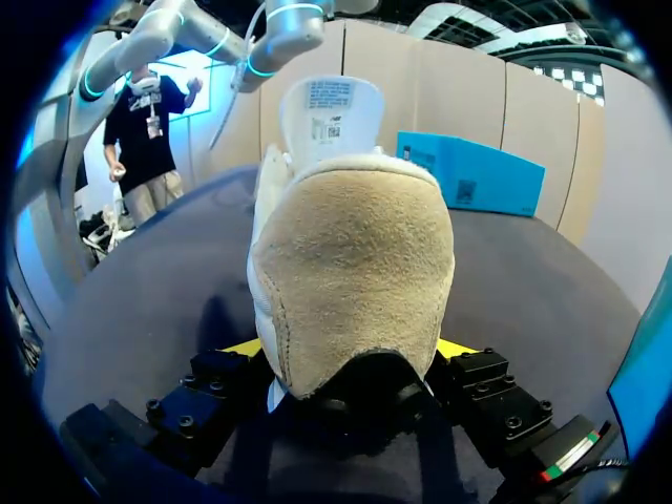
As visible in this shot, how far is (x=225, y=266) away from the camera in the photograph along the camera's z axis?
0.209 meters

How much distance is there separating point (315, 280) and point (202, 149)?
7.355 feet

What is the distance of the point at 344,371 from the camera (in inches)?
2.64

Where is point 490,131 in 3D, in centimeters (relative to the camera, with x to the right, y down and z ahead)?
(120.8, -109.3, 139.6)

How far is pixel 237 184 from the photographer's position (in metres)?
0.520

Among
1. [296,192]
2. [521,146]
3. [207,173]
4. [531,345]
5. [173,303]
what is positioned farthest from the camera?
[207,173]

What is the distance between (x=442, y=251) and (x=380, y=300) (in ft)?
0.090

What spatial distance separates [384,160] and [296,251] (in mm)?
40

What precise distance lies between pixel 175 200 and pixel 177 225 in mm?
233

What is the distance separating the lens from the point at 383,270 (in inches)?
2.64

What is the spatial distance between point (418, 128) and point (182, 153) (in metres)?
2.171

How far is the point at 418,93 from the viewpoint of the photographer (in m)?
1.390

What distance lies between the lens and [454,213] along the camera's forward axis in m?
0.379

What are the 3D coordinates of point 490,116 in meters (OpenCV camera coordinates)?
(1.199, -1.220, 1.319)

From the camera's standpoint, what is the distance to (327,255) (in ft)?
0.215

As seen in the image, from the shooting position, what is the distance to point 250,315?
15.7 centimetres

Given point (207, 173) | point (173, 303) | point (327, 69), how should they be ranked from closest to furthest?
point (173, 303)
point (327, 69)
point (207, 173)

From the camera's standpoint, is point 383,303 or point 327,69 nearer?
point 383,303

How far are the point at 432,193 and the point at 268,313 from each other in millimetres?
68

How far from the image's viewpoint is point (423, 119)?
1497mm

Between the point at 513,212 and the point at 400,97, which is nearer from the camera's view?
the point at 513,212

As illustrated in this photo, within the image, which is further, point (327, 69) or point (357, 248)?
point (327, 69)

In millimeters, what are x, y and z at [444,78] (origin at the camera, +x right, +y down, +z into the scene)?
(779, -1497, 1257)
